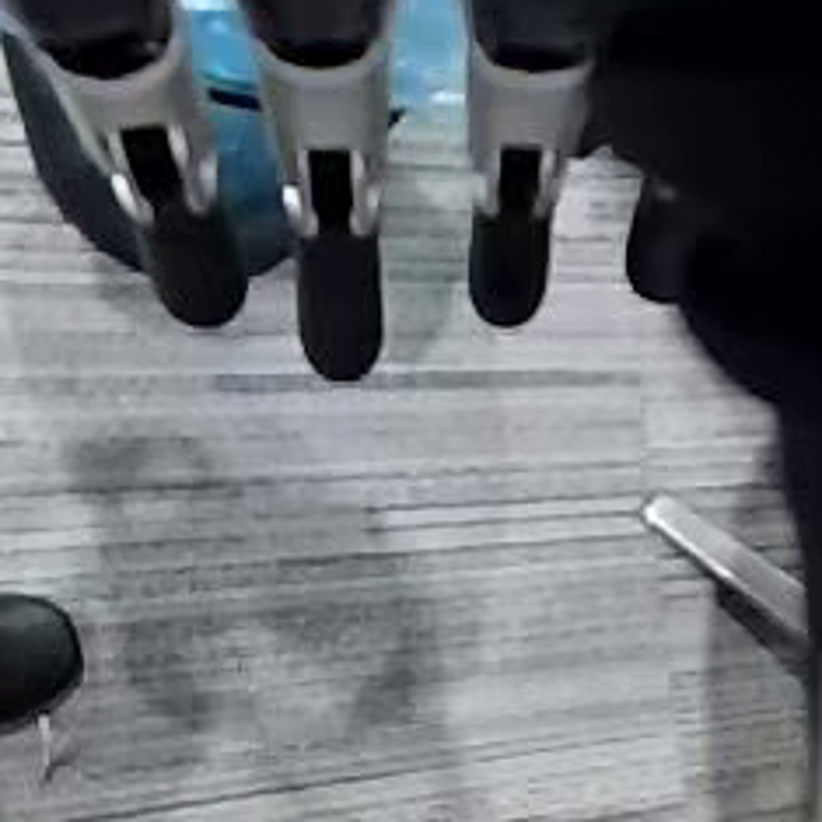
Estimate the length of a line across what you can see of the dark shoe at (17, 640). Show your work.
Real size ≈ 6.2 cm
Edges: (1, 596), (44, 710)
Size in pixels = √((44 - 1)² + (710 - 596)²) = 122 px
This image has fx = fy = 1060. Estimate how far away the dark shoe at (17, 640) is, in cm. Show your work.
Depth = focal length · real size / size in pixels = 1060 · 6.2 / 122 = 53.9 cm
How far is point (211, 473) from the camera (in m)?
0.596
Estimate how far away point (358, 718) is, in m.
0.613
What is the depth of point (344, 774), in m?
0.607
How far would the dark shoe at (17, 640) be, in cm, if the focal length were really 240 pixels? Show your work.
Depth = focal length · real size / size in pixels = 240 · 6.2 / 122 = 12.2 cm
